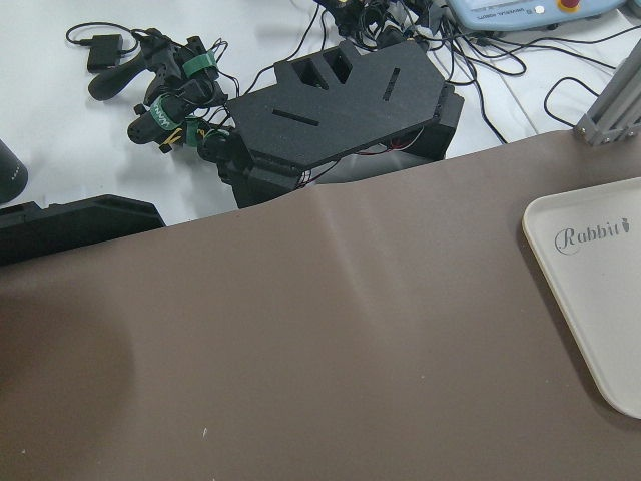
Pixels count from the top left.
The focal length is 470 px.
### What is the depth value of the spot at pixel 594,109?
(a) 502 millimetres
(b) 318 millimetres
a

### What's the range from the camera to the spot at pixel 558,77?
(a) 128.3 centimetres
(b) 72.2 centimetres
b

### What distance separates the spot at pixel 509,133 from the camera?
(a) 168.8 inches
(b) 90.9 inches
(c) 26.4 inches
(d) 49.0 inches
c

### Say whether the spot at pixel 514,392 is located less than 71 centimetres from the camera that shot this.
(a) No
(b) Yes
b

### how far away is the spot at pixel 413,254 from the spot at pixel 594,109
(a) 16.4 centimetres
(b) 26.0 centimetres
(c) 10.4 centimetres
b

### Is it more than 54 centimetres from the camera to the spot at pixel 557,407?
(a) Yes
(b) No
b

